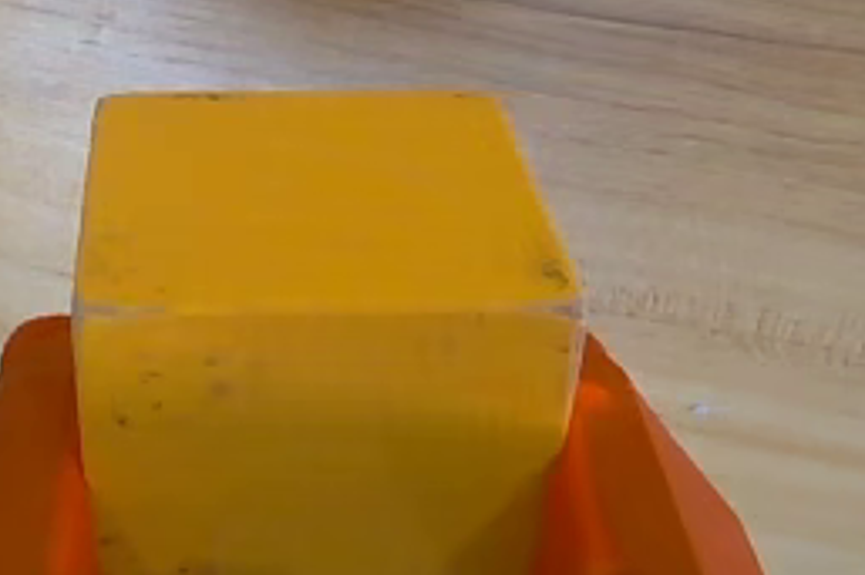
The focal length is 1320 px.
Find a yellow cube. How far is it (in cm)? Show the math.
Pixel: (324, 307)
Opposite edges: (75, 366), (580, 366)
Apparent size = 580 − 75 = 505 px
Actual size ≈ 4.4 cm
Depth = focal length × actual size ÷ apparent size = 1320 × 4.4 ÷ 505 = 11.5 cm
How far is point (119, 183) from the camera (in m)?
0.12
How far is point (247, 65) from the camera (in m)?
0.23
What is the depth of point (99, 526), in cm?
11.9
